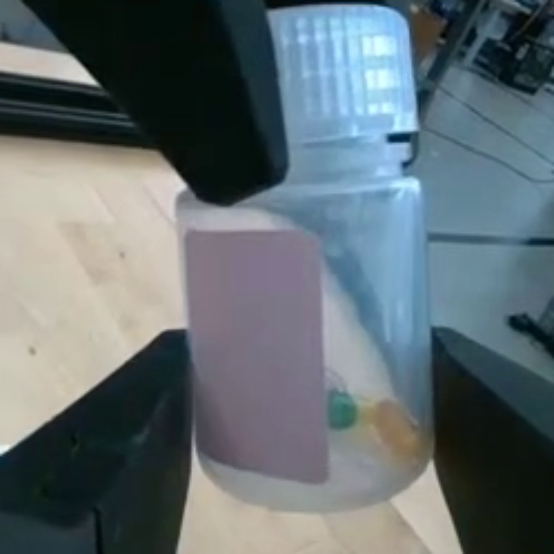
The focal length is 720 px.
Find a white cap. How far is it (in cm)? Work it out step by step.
Pixel: (343, 41)
Endpoints: (336, 4), (352, 137)
Apparent size = √((352 − 336)² + (137 − 4)²) = 134 px
True size ≈ 1.7 cm
Depth = focal length × true size / apparent size = 720 × 1.7 / 134 = 9.1 cm
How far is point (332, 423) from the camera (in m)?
0.089
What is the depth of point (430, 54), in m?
3.779
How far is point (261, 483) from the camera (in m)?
0.092
